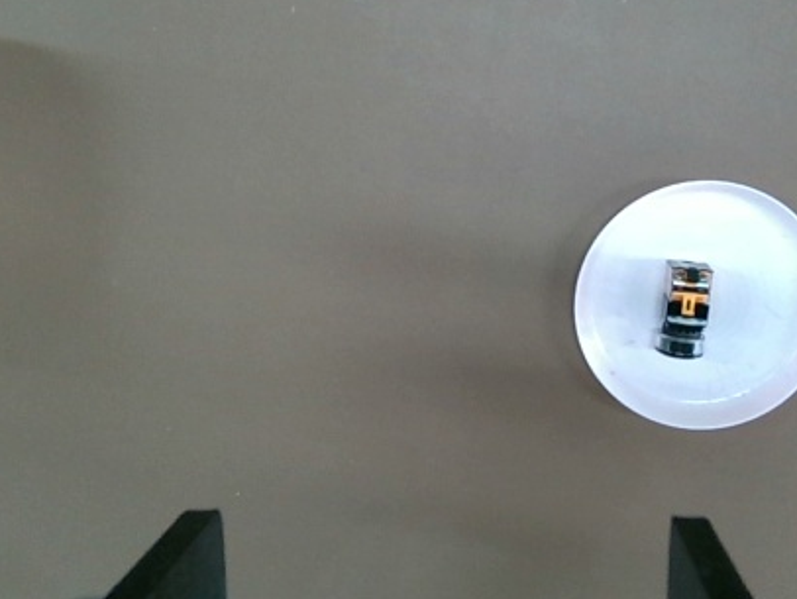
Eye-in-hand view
The fingertips would come level with the white plate at (770, 319) after a forward move of 39 centimetres.
Seen from the wrist camera, the white plate at (770, 319) is offset from the fingertips by 21 centimetres right.
